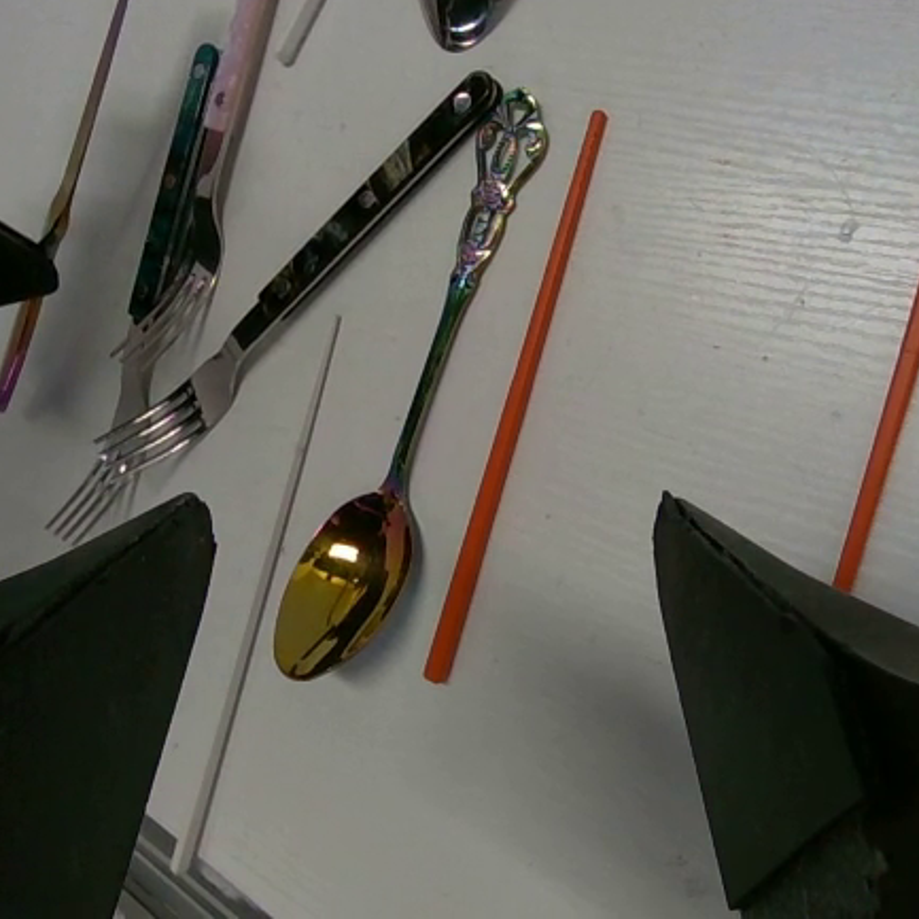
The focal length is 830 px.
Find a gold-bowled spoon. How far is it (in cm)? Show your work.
Location: (351, 574)
Edge pixels: (307, 677), (542, 120)
Size in the image = √((542 - 307)² + (677 - 120)²) = 605 px
Real size ≈ 19.3 cm
Distance = focal length × real size / size in the image = 830 × 19.3 / 605 = 26.5 cm
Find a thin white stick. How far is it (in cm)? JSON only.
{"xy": [289, 43], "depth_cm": 31.6}
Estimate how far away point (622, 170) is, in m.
0.250
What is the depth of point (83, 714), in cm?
9.9
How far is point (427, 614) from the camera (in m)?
0.280
